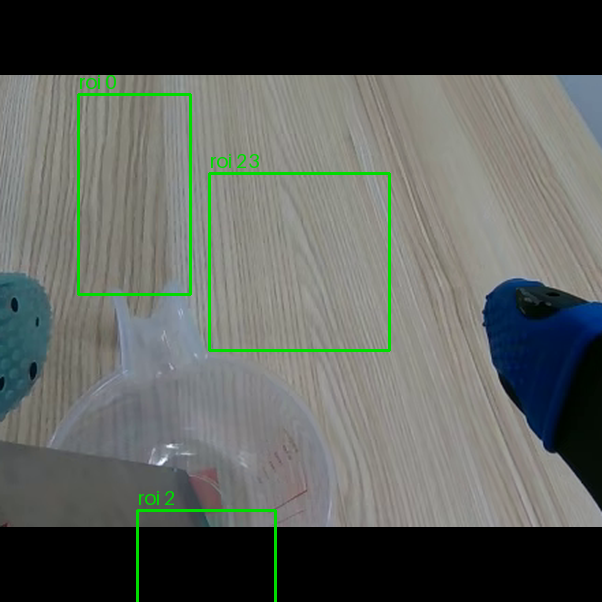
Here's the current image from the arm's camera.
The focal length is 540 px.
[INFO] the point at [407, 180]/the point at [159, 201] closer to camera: the point at [159, 201]
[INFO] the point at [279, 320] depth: 31.1 cm
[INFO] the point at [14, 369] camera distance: 10.1 cm
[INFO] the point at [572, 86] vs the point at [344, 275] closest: the point at [344, 275]
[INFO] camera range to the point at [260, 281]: 32.2 cm
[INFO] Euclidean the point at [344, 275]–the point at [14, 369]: 25.3 cm
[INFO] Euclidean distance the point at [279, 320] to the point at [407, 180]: 16.2 cm
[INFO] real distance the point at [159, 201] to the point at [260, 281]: 8.3 cm
